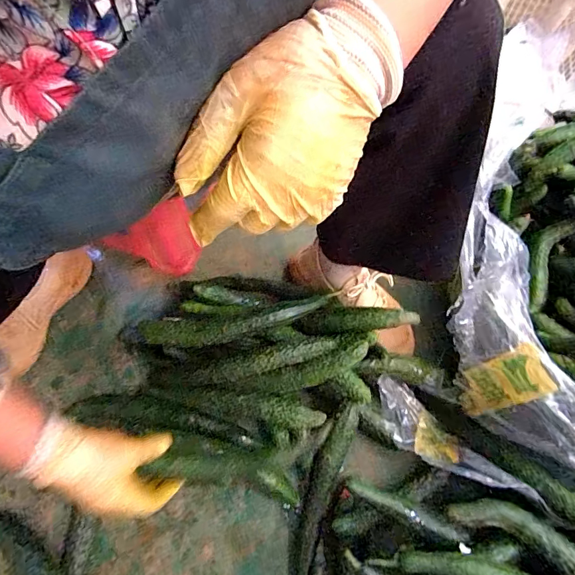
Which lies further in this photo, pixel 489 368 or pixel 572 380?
pixel 489 368

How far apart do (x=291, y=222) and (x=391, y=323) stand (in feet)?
1.140

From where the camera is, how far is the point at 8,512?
55.0cm

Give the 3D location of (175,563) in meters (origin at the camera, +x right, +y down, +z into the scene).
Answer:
(-0.152, 0.376, 0.540)

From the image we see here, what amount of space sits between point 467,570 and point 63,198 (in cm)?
49.0

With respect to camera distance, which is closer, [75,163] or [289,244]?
[75,163]

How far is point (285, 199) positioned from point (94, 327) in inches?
22.05

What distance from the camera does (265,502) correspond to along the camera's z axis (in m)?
0.571

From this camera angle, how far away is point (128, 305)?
26.59 inches

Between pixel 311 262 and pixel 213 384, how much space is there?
242 mm

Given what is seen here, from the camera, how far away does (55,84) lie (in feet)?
0.553

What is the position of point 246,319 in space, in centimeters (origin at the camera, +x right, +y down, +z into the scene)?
(-5.7, 4.3, 54.3)

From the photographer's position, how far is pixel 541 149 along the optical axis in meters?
0.549

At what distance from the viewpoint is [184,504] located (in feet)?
1.865

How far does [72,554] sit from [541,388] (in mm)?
613

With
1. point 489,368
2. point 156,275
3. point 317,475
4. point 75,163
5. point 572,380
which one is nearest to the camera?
point 75,163

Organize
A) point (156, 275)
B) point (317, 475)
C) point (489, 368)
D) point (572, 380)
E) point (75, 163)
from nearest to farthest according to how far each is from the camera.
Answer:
point (75, 163)
point (572, 380)
point (489, 368)
point (317, 475)
point (156, 275)

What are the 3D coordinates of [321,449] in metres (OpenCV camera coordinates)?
(0.048, 0.230, 0.561)

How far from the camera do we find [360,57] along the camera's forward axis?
0.635 feet

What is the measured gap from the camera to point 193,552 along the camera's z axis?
0.546 metres

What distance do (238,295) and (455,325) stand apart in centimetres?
31.4

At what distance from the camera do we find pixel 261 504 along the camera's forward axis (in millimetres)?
571

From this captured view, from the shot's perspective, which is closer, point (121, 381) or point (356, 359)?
point (356, 359)
